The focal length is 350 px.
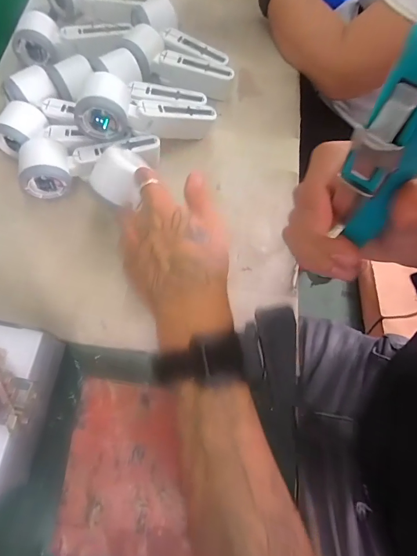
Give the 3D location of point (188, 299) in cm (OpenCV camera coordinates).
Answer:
(-1.5, 1.3, 24.3)

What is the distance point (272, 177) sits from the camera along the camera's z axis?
1.446 feet

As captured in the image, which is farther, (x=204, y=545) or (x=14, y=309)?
(x=14, y=309)

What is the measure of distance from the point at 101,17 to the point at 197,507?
0.620 metres

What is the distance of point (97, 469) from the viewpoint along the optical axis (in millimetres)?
295

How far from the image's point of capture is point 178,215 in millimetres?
276

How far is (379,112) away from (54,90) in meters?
0.415

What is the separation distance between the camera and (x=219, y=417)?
0.757 ft

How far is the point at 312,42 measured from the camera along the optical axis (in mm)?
462

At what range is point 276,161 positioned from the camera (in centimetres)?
45.1

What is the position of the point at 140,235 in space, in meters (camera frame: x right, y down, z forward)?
(-0.057, -0.035, 0.274)

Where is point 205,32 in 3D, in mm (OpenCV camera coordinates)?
(-7, -374, 504)

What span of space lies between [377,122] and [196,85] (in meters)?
0.392

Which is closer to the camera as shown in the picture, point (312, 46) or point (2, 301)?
point (2, 301)

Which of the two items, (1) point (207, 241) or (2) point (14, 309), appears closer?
(1) point (207, 241)

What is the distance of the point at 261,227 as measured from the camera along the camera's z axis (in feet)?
1.354

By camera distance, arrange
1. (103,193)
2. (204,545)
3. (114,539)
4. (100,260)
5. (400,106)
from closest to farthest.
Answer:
(400,106) → (204,545) → (114,539) → (103,193) → (100,260)

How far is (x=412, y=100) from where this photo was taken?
5.30 inches

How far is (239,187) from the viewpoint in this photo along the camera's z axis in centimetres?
43.2

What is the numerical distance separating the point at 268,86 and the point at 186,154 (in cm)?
17.4

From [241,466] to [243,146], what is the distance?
371 millimetres

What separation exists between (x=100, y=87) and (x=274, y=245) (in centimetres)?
26.3

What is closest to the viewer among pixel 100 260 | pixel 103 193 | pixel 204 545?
pixel 204 545
